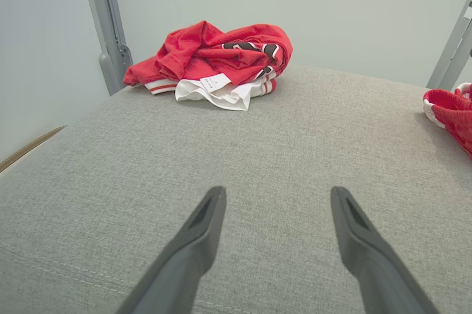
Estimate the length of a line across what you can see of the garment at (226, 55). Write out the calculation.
Actual span ≈ 20.5 cm
Opposite edges: (141, 61), (291, 51)
Apparent span = sqrt((291 - 141)^2 + (61 - 51)^2) = 150 px
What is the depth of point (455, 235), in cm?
22.4
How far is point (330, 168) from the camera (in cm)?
26.6
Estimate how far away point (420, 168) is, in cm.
27.8
